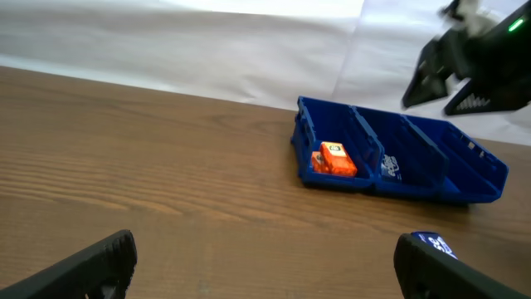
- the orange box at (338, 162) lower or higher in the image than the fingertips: higher
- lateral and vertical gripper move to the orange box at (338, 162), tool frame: 0.094 meters right, 0.112 meters down
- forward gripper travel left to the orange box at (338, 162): 0.270 meters
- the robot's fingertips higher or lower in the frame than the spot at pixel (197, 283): higher
